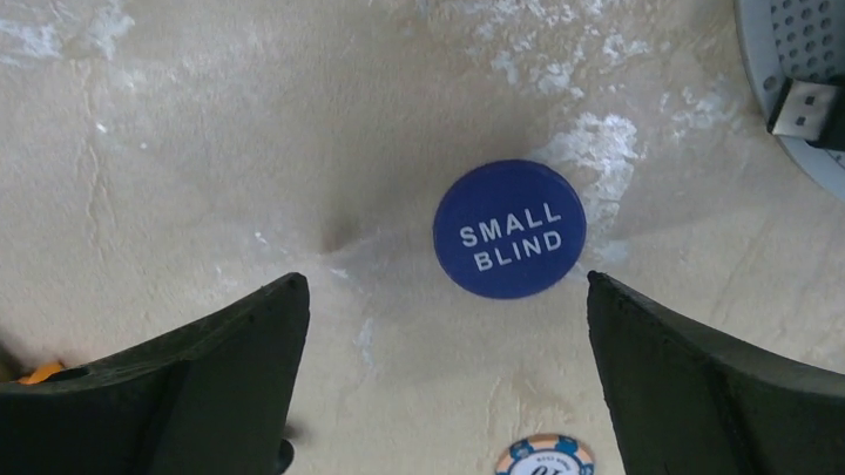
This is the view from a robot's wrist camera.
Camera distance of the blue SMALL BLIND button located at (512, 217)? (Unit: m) Roughly 0.151 m
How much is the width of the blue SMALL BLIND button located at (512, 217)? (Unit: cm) Roughly 4.6 cm
